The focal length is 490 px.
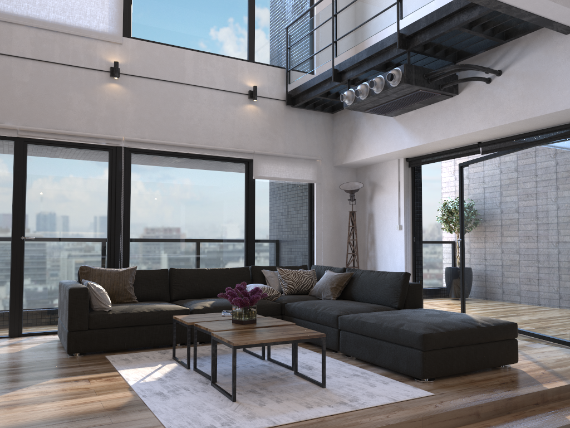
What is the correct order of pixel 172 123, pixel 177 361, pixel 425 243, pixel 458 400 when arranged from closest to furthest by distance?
pixel 458 400
pixel 177 361
pixel 172 123
pixel 425 243

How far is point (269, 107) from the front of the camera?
6.49 m

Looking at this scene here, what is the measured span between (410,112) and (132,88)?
3186 millimetres

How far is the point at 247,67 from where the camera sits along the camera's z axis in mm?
6363

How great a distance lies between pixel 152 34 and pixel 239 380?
14.1ft

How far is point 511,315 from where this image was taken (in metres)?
5.53

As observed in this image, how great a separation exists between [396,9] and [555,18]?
4.86 ft

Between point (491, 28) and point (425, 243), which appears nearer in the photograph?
point (491, 28)

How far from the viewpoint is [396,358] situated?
3568 mm

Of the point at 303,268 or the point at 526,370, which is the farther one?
the point at 303,268

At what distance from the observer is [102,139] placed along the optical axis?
5449 mm

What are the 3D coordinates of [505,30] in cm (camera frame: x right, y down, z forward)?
(201, -173, 449)

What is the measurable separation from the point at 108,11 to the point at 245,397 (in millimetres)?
4588

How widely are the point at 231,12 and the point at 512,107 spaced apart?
3721 millimetres

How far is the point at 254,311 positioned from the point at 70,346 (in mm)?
1650

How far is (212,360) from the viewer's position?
328 centimetres

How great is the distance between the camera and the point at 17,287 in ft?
16.5

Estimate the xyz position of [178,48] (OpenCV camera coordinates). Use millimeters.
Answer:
(-1279, -2078, 5923)

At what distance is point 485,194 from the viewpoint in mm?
6025

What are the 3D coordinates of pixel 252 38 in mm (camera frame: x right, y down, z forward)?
(-427, -2394, 6468)

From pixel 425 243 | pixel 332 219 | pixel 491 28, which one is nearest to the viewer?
pixel 491 28

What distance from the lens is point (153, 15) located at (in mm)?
5859

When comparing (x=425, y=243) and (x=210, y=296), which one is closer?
(x=210, y=296)
